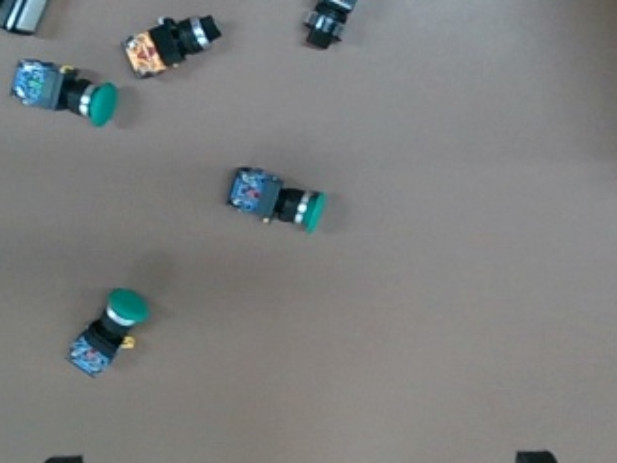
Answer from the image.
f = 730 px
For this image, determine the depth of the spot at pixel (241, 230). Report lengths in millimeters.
About 660 mm.
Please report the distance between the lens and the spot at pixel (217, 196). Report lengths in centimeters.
About 65.3 cm.
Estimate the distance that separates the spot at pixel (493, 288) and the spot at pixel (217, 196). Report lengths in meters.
About 0.264 m.
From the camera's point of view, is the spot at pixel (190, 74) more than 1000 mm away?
No.
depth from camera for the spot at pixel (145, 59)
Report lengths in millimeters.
About 601 mm.
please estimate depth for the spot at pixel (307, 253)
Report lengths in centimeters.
About 66.2 cm.
